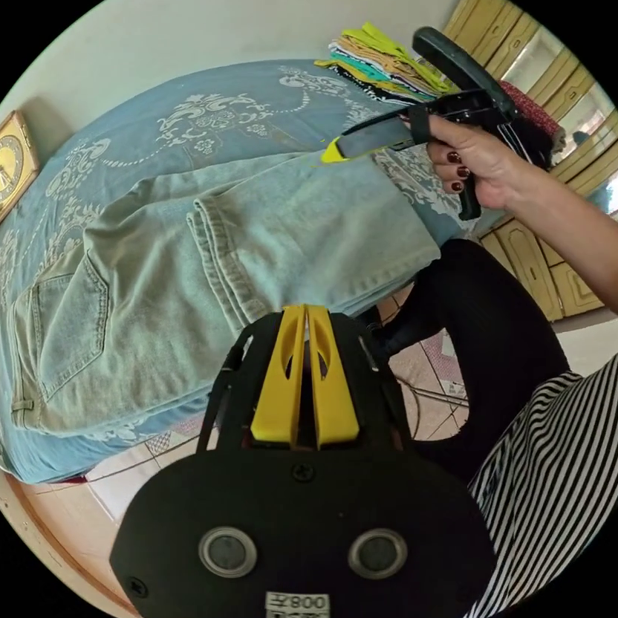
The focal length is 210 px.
Any light blue jeans in view?
Yes.
